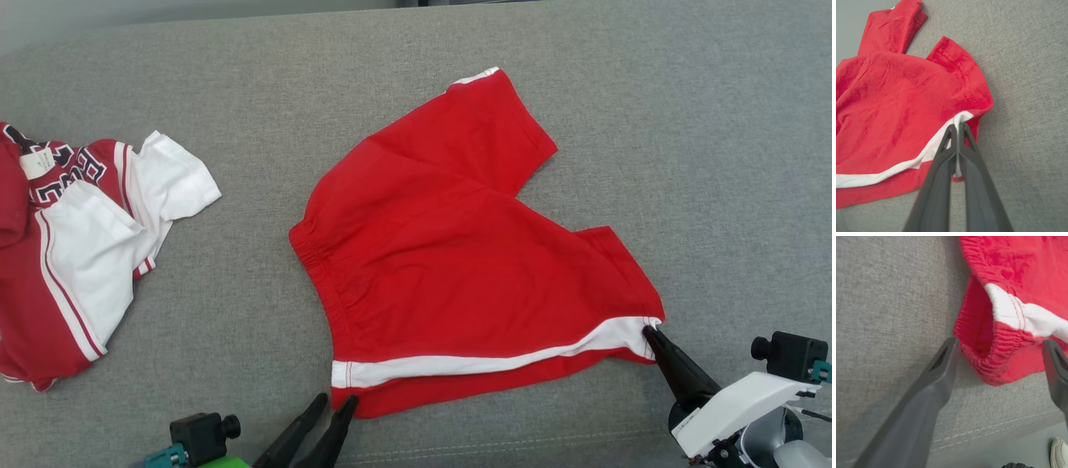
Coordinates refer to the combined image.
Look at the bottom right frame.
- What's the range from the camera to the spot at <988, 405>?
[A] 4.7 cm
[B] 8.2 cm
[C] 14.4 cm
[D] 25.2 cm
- [C]
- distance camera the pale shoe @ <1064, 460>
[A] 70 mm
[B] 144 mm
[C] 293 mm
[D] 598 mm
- [D]
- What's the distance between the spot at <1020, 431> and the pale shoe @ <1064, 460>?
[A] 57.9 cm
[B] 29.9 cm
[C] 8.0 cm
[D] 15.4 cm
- [A]
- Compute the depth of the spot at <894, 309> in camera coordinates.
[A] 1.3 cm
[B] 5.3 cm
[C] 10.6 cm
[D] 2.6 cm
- [C]
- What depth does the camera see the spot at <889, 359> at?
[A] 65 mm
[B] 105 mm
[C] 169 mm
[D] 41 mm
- [B]
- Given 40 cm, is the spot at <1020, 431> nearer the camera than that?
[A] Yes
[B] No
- [A]
